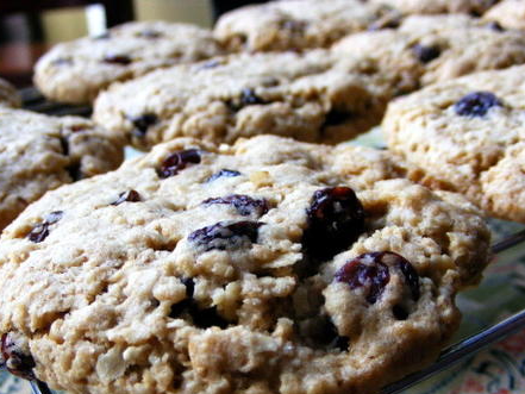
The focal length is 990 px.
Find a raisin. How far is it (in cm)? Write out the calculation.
Location: (379, 276)
Edge pixels: (341, 268), (419, 285)
Apparent size = sqrt((419 - 341)^2 + (285 - 268)^2) = 80 px
Actual size ≈ 1.2 cm
Depth = focal length * actual size / apparent size = 990 * 1.2 / 80 = 14.8 cm
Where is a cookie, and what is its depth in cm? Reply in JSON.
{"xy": [235, 282], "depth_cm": 14.3}
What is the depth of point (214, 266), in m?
0.14
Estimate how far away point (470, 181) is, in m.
0.18
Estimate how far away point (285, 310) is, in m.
0.14
